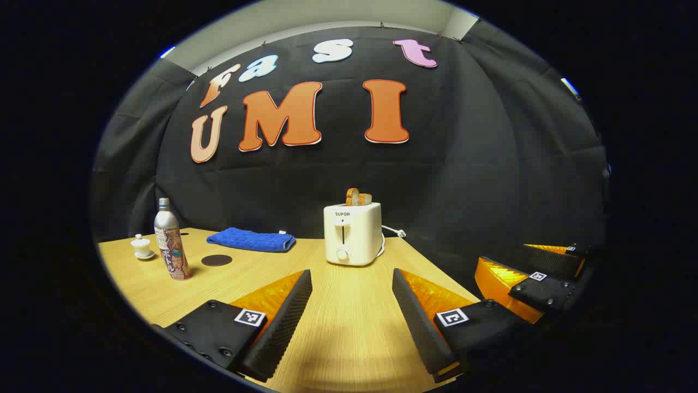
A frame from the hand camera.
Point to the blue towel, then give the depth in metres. 251,240, 0.526 meters
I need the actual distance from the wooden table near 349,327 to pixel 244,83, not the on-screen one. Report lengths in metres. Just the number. 1.078
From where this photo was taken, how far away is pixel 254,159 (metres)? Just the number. 0.612
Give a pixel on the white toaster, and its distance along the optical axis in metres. 352,233, 0.399 meters
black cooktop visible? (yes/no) no
